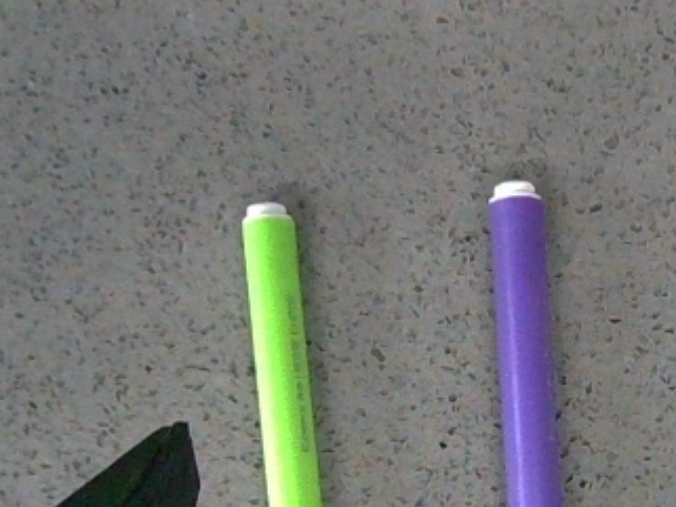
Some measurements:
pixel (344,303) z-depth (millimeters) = 255
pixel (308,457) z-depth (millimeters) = 242
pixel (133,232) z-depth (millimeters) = 276
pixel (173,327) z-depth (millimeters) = 267
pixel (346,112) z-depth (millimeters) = 266
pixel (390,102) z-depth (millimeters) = 263
